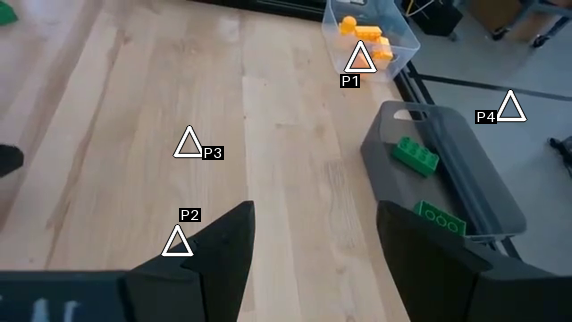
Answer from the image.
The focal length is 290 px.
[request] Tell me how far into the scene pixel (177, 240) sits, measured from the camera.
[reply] 300 millimeters
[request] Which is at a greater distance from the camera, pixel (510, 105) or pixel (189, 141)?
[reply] pixel (510, 105)
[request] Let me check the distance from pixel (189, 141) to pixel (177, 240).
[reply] 129 millimeters
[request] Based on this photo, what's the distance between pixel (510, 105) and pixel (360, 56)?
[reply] 2442 millimeters
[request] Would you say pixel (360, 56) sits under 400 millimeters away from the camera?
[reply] no
